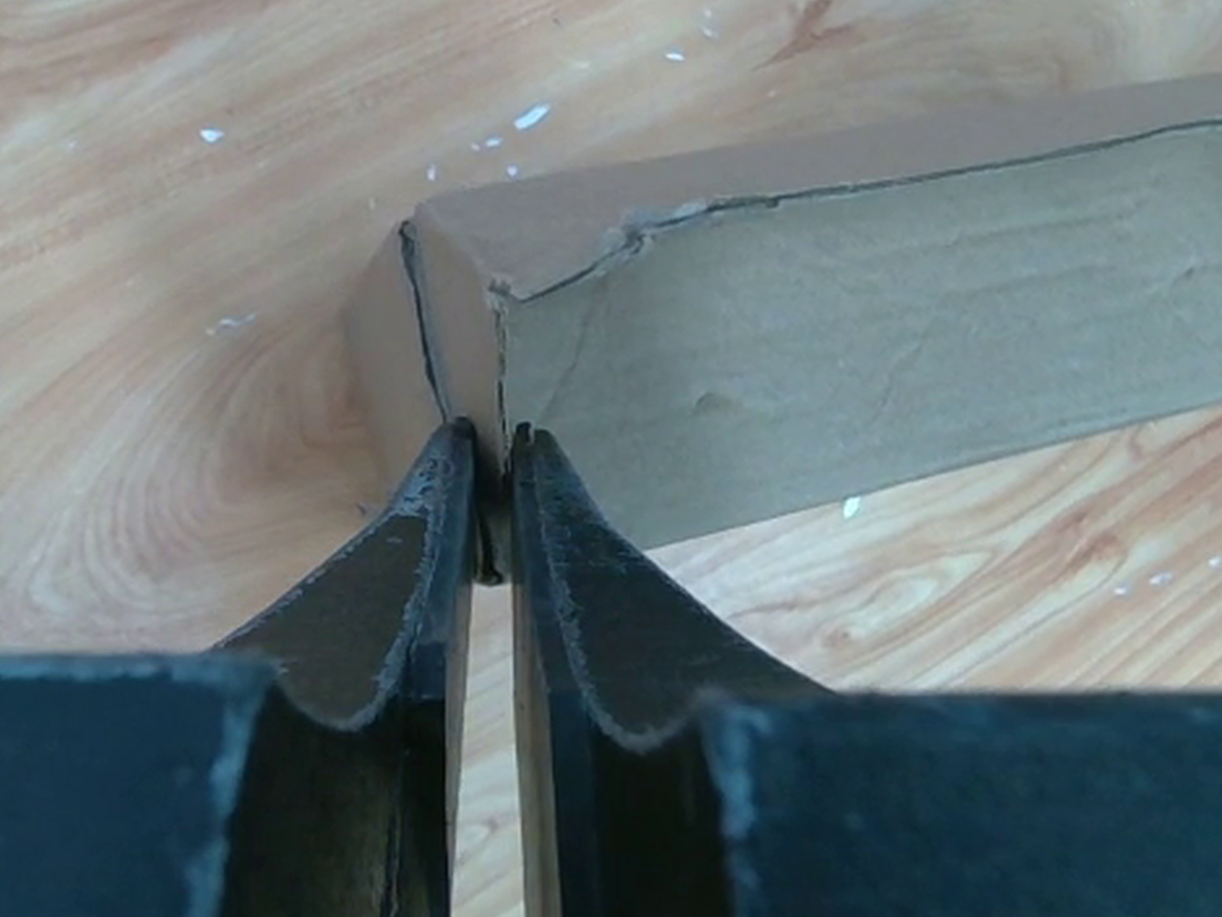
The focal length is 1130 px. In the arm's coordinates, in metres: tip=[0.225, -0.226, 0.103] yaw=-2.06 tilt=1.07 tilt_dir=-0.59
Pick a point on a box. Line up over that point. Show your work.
Box: at (803, 321)
Going straight down, the gripper lands at: (413, 474)
Offset right in the picture ≈ 0.052 m
Offset up in the picture ≈ 0.022 m
Picture right, in the arm's axes = (cos(yaw), sin(yaw)) = (cos(-2.06), sin(-2.06)) = (-0.470, -0.883)
Picture up, in the arm's axes = (-sin(yaw), cos(yaw)) = (0.883, -0.470)
Move = offset right * picture right + offset up * picture up = 0.052 * (-0.470, -0.883) + 0.022 * (0.883, -0.470) = (-0.005, -0.056) m
New position = tip + move = (0.225, -0.226) + (-0.005, -0.056) = (0.220, -0.282) m
Distance to move = sqrt((-0.005)^2 + (-0.056)^2) = 0.056 m
Already lined up (within 0.02 m)? 0.056 >= 0.02, so no
